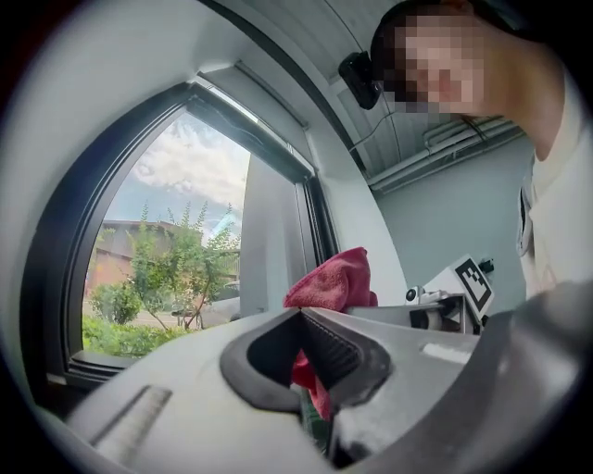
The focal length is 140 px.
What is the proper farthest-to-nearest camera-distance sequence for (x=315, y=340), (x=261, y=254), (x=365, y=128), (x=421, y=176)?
(x=421, y=176), (x=365, y=128), (x=261, y=254), (x=315, y=340)

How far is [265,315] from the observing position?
9.2cm

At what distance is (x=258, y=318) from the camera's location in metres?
0.086

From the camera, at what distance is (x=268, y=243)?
0.944 metres

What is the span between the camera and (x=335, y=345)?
0.219ft

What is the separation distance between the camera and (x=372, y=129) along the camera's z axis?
1342 mm

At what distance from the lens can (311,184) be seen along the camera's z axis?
743 millimetres

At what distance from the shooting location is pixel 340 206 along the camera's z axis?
64.7 cm

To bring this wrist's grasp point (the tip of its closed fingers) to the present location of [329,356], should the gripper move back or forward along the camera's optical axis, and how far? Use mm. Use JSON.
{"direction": "back", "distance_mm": 38}

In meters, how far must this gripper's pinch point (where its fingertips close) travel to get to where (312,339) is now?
0.030

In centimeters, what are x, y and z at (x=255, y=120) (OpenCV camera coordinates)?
(-17.7, -48.9, 46.7)

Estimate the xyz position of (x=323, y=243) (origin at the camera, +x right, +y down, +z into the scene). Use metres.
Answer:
(0.114, 0.022, 0.604)

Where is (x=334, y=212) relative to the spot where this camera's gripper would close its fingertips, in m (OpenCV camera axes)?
(0.168, -0.179, 0.553)

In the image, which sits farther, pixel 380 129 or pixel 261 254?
pixel 380 129

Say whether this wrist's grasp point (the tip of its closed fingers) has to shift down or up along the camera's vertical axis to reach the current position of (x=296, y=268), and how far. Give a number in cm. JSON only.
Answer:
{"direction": "down", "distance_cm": 8.9}

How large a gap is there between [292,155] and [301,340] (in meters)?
0.750

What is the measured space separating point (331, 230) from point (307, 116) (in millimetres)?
1068

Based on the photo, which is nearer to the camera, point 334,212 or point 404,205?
point 334,212

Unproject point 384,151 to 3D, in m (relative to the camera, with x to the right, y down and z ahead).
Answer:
(1.242, -1.255, 1.639)

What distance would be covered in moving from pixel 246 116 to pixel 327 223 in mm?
579

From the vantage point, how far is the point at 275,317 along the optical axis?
0.088 meters

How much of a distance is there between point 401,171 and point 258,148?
1.986m

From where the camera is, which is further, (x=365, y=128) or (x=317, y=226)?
(x=365, y=128)

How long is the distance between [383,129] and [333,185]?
154.6 centimetres

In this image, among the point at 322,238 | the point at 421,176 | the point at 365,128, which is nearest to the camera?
the point at 322,238

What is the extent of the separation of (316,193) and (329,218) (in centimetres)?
16.8

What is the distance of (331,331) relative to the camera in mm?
72
